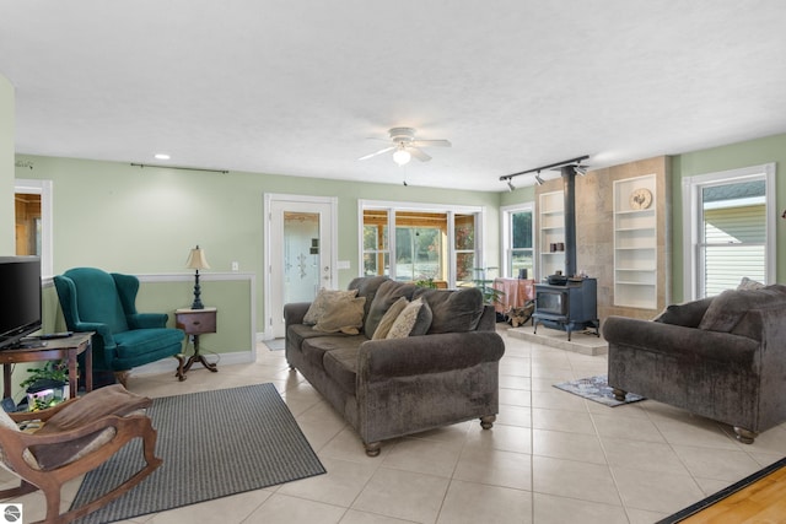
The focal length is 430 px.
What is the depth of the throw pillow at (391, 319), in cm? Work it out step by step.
Edges: (404, 296), (375, 340)
Real size: about 38.0 cm
Size in pixels = sqrt((404 - 375)^2 + (340 - 296)^2) = 53 px
Depth = focal length * real size / size in pixels = 430 * 38.0 / 53 = 308.3 cm
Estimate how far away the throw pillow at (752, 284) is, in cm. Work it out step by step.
Edges: (738, 285), (765, 285)
Real size: about 22.7 cm
Size in pixels = 765 - 738 = 27 px
Depth = focal length * real size / size in pixels = 430 * 22.7 / 27 = 361.5 cm
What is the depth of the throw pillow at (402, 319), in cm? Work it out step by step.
Edges: (419, 298), (395, 339)
Real size: about 31.7 cm
Size in pixels = sqrt((419 - 395)^2 + (339 - 298)^2) = 48 px
Depth = focal length * real size / size in pixels = 430 * 31.7 / 48 = 284.0 cm
